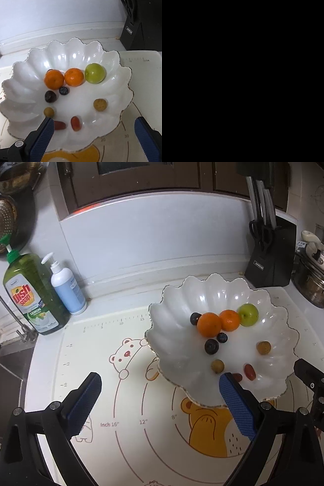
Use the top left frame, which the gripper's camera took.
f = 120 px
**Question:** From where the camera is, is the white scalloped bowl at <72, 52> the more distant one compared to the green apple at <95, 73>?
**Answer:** Yes.

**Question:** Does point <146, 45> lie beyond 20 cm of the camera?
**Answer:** Yes.

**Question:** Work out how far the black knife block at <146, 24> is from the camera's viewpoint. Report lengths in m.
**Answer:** Approx. 0.292 m.

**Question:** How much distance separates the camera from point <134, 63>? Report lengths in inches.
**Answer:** Approx. 13.7 in.

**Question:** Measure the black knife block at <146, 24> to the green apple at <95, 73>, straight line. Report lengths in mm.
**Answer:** Approx. 212 mm.

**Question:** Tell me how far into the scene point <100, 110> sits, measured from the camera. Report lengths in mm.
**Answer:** Approx. 243 mm.

